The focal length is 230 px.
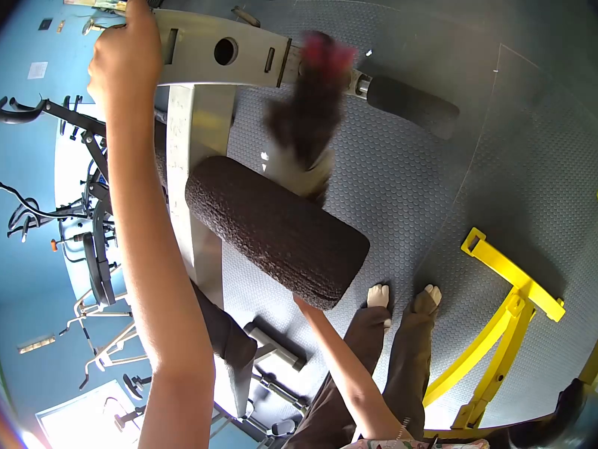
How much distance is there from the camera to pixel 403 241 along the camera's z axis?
30.35 inches

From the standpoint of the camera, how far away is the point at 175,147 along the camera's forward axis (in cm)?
19.2

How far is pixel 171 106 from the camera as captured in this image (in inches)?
6.89

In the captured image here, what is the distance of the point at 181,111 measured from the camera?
168 millimetres

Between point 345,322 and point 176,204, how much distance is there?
91.9 cm

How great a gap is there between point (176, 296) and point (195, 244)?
112 millimetres

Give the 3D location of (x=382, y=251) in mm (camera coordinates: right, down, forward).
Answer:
(308, 101, 809)

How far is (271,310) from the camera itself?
1177 millimetres

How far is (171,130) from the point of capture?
18.8cm

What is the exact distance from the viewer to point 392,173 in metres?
0.749

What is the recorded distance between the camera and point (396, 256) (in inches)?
31.10

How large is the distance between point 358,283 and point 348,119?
64.1 cm

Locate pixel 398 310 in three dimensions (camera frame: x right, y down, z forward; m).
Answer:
(0.398, 0.349, 0.823)

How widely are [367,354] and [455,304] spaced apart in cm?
39.2

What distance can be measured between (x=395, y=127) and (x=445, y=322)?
780 mm

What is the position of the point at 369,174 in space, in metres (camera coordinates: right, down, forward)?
(0.256, -0.182, 0.794)

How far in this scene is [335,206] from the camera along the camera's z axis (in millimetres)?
870
